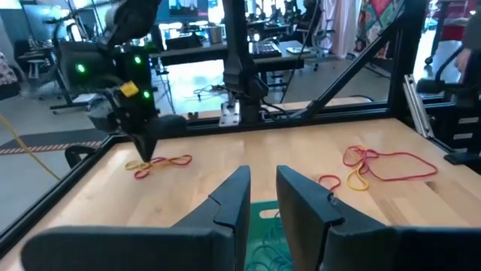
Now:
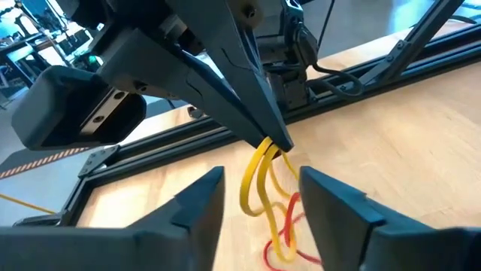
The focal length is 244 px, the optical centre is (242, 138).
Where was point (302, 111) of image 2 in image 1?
[254, 125]
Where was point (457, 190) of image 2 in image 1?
[306, 166]
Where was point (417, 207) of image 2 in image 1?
hidden
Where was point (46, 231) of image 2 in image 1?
on the gripper
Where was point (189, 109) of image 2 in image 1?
[189, 113]
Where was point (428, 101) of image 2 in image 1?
[322, 133]
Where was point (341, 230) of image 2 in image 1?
on the gripper
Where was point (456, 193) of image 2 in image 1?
[305, 167]
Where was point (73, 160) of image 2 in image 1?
hidden
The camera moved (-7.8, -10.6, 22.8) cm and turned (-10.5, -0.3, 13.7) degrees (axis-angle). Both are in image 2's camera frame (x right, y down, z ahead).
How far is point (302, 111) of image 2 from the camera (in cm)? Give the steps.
In image 1: (254, 125)
Lens distortion: small
Corrected for the turn = (254, 125) rotated by (10.5, 0.3, -13.7) degrees = (247, 77)
Disparity in x = 247 - 302 = -55 px
Pixels from centre = 247 - 242 = 5 px
Depth = (focal length · move right - pixels from centre · move ahead) / disparity = (244 · (-7.8) - 5 · 22.8) / (-55) = (-1903.2 - 114) / (-55) = -2017.2 / (-55) = 36.7 cm
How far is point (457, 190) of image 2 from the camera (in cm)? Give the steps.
In image 1: (306, 166)
Lens distortion: small
Corrected for the turn = (306, 166) rotated by (10.5, 0.3, -13.7) degrees = (307, 105)
Disparity in x = 307 - 457 = -150 px
Pixels from centre = 307 - 242 = 65 px
Depth = (focal length · move right - pixels from centre · move ahead) / disparity = (244 · (-7.8) - 65 · 22.8) / (-150) = (-1903.2 - 1482) / (-150) = -3385.2 / (-150) = 22.6 cm
